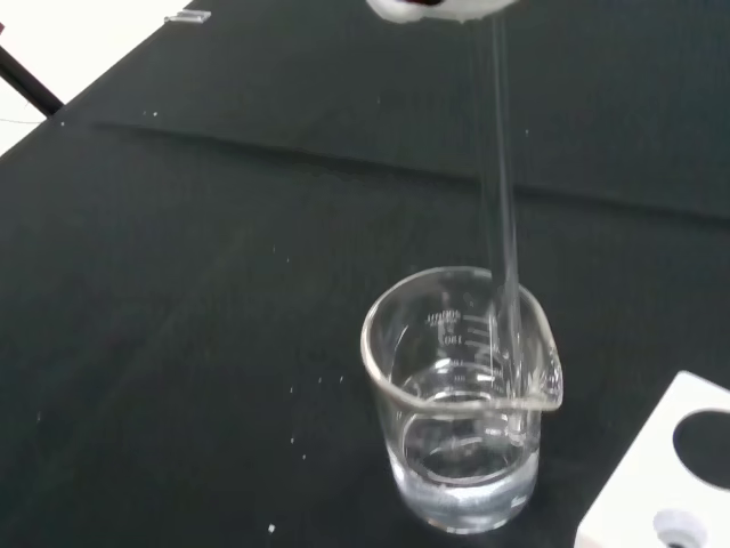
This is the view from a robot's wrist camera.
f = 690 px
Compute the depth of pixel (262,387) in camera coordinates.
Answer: 36.5cm
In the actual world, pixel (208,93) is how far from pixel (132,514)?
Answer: 37.0cm
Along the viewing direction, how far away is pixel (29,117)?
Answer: 60.2cm
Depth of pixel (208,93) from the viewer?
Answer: 58.4cm
